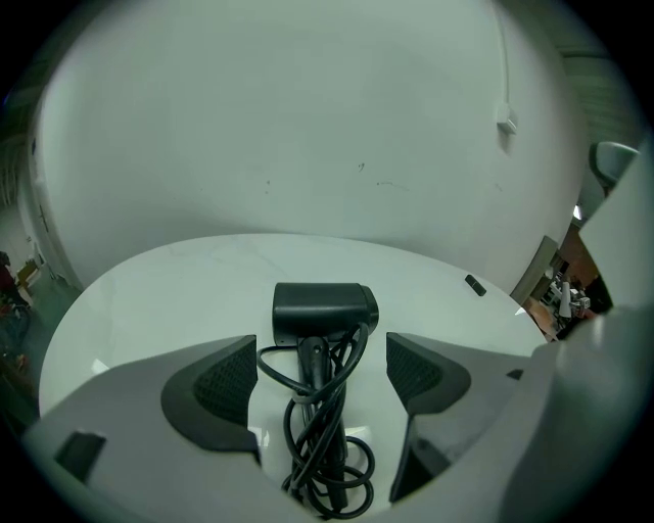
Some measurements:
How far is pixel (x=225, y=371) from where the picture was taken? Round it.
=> approx. 5 centimetres
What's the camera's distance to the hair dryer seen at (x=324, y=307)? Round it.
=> approx. 17 centimetres
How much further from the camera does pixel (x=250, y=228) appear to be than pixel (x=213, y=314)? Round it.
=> approx. 23 centimetres
